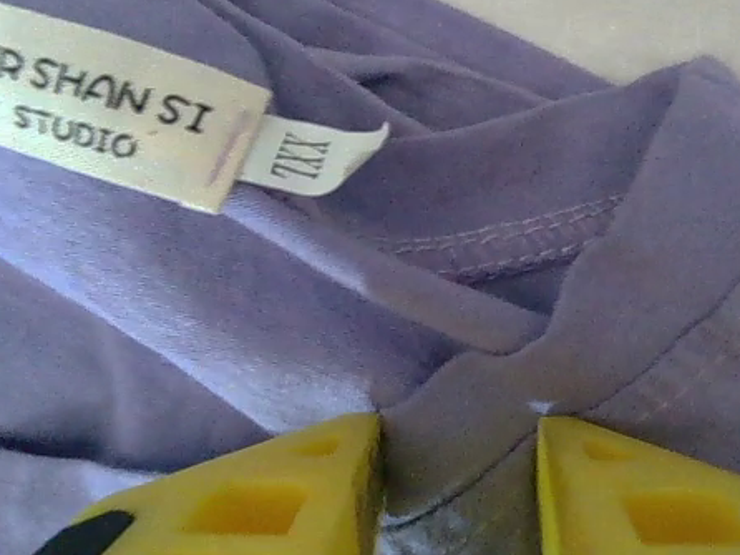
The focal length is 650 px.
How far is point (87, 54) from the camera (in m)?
0.074
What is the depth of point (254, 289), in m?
0.086
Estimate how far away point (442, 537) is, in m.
0.085
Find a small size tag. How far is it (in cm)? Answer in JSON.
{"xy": [316, 155], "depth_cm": 8.1}
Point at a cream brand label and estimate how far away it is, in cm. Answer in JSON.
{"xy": [100, 95], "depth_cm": 7.5}
